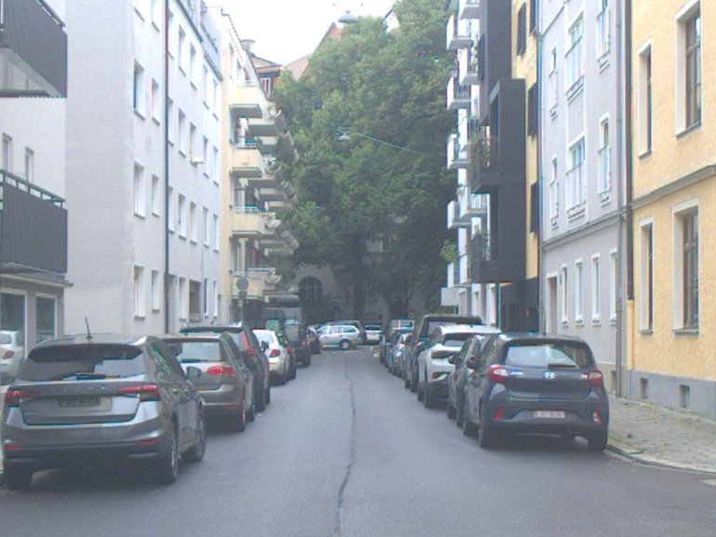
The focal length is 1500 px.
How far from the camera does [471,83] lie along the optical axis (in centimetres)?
6202

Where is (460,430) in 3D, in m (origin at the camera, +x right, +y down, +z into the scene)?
(1.59, 2.40, 23.10)

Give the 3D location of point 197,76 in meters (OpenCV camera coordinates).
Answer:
(-6.19, -7.07, 58.05)

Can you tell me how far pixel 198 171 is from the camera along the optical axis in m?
58.3

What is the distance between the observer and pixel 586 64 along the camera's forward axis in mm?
36065

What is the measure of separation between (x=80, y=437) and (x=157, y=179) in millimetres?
33602

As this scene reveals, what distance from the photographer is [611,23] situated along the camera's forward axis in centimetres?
3315

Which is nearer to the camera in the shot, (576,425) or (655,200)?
(576,425)

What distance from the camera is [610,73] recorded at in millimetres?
33279

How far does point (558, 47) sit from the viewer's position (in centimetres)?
4093

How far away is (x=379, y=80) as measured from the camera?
256 feet

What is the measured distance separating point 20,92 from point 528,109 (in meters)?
25.8

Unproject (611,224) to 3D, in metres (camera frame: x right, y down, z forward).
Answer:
(5.61, -0.93, 33.12)

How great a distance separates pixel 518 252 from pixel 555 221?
5812 millimetres

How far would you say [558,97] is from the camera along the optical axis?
4092cm

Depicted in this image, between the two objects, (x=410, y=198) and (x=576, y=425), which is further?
(x=410, y=198)

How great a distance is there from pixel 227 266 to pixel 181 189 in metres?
15.1

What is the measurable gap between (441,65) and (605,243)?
36.0m

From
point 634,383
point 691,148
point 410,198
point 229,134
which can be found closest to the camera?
point 691,148

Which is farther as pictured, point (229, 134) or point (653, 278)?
point (229, 134)

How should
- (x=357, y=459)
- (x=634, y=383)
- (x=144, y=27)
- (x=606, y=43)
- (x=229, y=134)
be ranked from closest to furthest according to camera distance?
(x=357, y=459)
(x=634, y=383)
(x=606, y=43)
(x=144, y=27)
(x=229, y=134)

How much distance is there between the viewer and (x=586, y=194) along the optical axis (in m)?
36.0

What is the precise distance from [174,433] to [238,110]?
5669 cm
